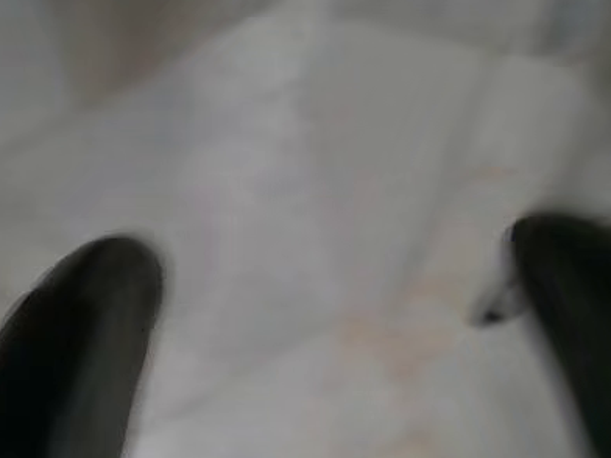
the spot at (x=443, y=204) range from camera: 65.1 centimeters
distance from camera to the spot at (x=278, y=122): 60.1 centimeters
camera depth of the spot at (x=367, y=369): 65.0 centimeters
